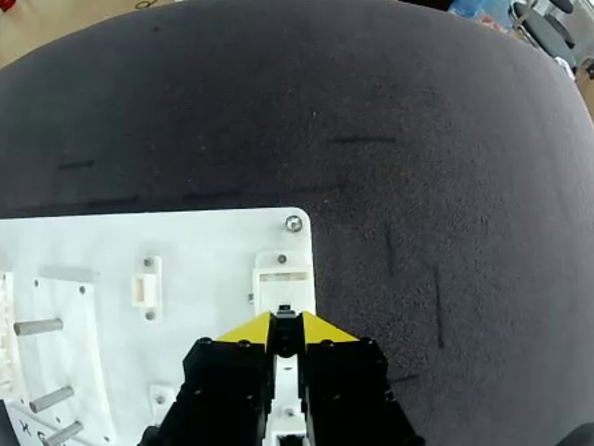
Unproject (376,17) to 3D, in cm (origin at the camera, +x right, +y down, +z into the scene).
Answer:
(7.5, -19.3, 20.7)

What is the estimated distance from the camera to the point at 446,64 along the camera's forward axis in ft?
0.659

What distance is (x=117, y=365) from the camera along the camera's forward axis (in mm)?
135

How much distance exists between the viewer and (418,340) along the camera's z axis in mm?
156

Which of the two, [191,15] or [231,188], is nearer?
[231,188]

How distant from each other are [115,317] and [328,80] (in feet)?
0.710

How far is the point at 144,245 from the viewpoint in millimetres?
151

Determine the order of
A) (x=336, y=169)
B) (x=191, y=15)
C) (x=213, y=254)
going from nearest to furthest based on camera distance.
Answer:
(x=213, y=254)
(x=336, y=169)
(x=191, y=15)

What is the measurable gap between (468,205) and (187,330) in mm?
201

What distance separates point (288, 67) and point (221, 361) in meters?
0.194

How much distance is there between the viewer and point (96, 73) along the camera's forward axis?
18.0cm

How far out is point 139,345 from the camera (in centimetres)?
13.9

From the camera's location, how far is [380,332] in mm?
156

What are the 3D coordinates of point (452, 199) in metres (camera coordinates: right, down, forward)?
(0.108, -0.016, 0.175)

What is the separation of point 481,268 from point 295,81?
189 millimetres

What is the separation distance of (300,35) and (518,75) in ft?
0.822

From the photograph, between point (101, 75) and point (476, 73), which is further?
point (476, 73)

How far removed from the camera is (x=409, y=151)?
0.180m

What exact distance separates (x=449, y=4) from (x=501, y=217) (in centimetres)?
154.7

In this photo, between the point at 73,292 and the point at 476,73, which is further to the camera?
the point at 476,73

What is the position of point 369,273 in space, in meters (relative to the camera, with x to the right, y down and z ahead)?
(0.043, 0.030, 0.162)

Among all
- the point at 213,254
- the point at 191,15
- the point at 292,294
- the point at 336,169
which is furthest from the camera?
the point at 191,15

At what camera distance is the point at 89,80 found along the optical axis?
0.178 meters
